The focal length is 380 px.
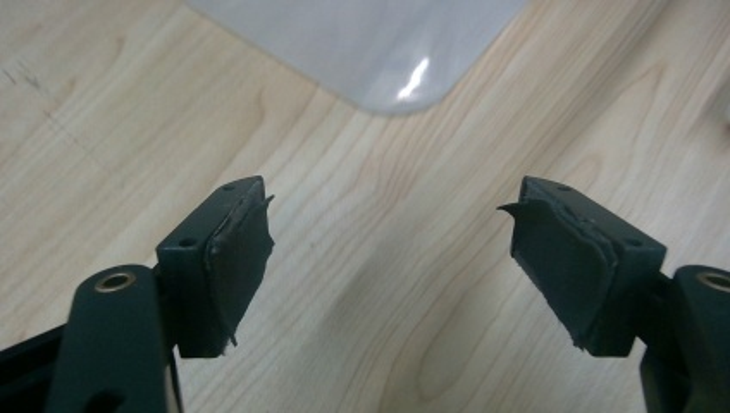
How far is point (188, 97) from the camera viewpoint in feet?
0.58

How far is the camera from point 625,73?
14.7 cm

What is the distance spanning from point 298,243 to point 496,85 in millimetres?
102

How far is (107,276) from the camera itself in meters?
0.07

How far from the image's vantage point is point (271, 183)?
152 millimetres

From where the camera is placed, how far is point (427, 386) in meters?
0.12

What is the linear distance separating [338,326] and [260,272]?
40 millimetres

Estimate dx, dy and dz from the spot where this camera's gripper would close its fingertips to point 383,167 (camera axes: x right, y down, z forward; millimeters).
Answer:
(-3, -17, 35)

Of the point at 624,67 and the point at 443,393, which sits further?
the point at 624,67

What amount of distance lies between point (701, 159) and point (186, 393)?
0.644 ft

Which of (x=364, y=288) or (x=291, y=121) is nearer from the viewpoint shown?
(x=364, y=288)

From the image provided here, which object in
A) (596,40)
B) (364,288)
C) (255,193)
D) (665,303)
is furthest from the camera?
(596,40)

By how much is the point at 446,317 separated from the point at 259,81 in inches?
5.17

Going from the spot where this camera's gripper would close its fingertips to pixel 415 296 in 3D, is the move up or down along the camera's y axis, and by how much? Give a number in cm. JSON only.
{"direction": "down", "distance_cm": 2.9}

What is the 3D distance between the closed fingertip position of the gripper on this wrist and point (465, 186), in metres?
0.04

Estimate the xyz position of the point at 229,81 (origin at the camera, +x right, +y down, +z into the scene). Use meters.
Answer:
(-0.064, -0.059, 0.176)

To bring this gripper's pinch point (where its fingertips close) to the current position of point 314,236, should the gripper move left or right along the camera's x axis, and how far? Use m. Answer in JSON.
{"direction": "left", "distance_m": 0.029}

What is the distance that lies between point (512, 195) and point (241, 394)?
0.12 m

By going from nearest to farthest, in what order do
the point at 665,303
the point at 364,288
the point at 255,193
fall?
the point at 665,303, the point at 255,193, the point at 364,288

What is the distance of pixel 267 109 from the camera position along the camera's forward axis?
6.55 inches

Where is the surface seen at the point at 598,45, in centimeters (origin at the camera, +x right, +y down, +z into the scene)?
(9.7, -6.7, 15.4)

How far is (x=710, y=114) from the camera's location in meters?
0.14

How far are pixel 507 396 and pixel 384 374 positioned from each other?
0.123ft

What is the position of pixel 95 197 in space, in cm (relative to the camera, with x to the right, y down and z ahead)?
(-11.9, -0.4, 16.3)

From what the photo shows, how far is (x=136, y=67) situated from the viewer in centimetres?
19.0

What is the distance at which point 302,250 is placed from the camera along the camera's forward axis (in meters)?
0.14

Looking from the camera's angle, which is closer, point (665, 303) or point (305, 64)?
point (665, 303)
